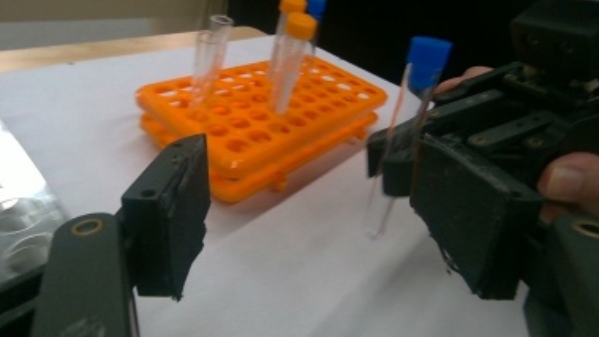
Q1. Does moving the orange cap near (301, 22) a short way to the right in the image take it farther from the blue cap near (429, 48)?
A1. No.

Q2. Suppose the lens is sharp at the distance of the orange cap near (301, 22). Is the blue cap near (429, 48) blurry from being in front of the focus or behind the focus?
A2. In front of the focus.

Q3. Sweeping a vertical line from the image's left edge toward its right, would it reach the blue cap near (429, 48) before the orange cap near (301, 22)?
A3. No.

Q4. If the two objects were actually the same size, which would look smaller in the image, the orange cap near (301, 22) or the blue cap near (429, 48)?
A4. The orange cap.

